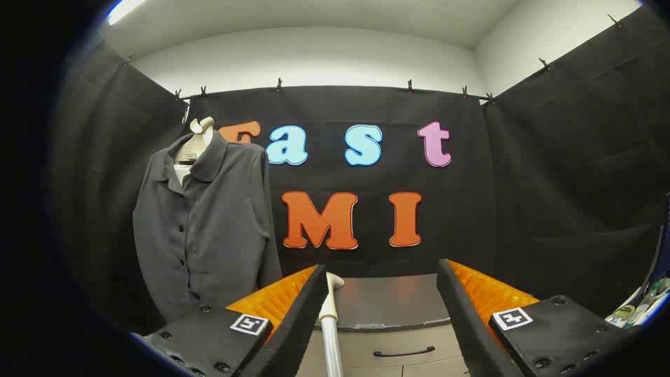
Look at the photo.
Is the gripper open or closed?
The gripper is open.
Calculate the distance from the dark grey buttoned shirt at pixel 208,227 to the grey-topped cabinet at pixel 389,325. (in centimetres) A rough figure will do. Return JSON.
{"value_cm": 46}
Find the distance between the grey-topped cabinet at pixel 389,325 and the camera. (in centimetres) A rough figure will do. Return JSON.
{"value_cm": 35}
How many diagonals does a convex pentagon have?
A convex pentagon has five diagonals.
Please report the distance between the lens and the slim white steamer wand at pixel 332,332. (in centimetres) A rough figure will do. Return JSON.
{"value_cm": 32}
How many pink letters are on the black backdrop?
There is one pink letter on the backdrop.
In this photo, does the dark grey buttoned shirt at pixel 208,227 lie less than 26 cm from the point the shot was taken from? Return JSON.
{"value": false}
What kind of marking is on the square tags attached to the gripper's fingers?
The tags have a blocky black-and-white pattern.
